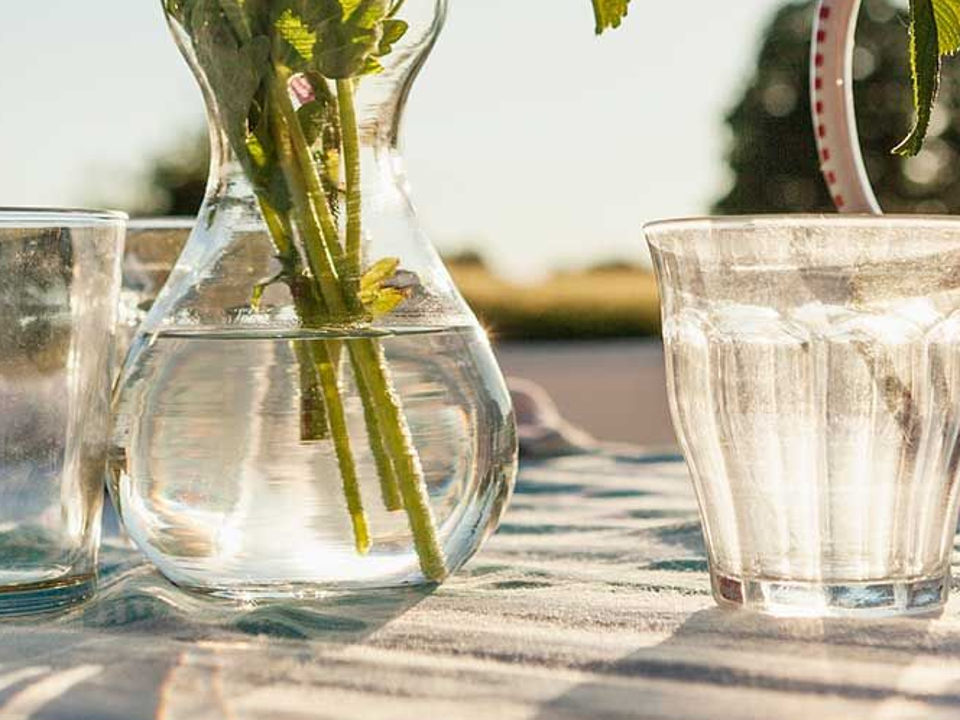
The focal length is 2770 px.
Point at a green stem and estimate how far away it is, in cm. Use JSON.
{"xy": [365, 356], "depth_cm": 61.1}
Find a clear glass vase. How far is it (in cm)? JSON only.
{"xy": [310, 298], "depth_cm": 61.9}
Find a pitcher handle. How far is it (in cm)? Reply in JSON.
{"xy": [842, 100], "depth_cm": 70.8}
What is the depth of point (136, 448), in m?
0.62
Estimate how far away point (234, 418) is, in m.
0.61
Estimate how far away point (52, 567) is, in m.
0.61
